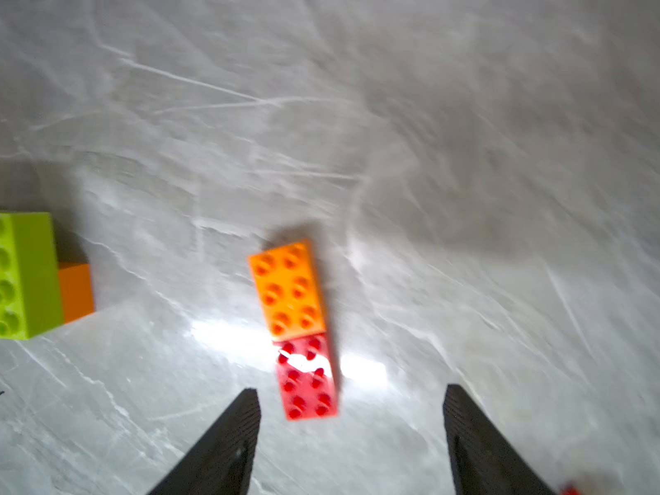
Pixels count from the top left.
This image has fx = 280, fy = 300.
Input: The point at [136, 451] and the point at [643, 36]: which is further from the camera?
Output: The more distant is the point at [136, 451].
Input: farther from camera: the point at [354, 289] than the point at [183, 428]? (Y/N)
Output: N.
Input: What's the 3D distance the point at [477, 305] to the point at [643, 36]?
Output: Looks like 15.4 centimetres.
Input: Distance of the point at [477, 305] from the lens?
Output: About 16.4 centimetres.
